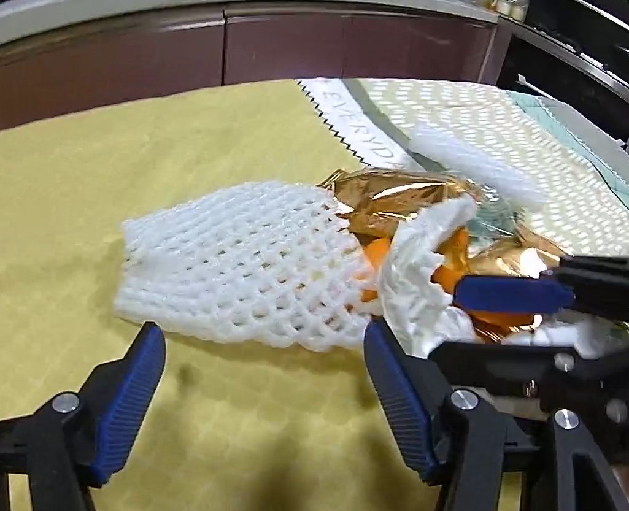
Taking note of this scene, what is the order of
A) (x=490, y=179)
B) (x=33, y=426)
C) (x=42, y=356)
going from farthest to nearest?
(x=490, y=179), (x=42, y=356), (x=33, y=426)

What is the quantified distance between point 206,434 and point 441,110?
395 millimetres

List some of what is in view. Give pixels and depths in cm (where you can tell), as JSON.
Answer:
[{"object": "white foam net", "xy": [248, 275]}, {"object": "yellow tablecloth", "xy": [27, 226], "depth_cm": 17.1}]

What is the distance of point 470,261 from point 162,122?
0.802ft

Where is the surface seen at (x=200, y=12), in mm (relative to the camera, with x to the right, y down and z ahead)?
(-171, -390, 495)

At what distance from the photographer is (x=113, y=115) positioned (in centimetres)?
26.4

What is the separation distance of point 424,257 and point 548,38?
1836mm

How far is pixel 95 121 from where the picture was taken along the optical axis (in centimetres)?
25.4

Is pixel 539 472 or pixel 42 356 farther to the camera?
pixel 42 356

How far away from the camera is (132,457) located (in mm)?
112

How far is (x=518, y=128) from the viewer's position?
1.364ft

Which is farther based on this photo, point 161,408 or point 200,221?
point 200,221

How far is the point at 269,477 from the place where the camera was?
120 millimetres

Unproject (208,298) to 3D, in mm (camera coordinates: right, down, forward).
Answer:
(-41, 17, 144)

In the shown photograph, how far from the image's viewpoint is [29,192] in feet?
0.621

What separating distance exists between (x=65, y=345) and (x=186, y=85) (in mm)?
555

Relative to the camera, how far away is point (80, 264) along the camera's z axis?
16.4cm

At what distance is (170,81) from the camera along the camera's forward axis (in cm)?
54.1
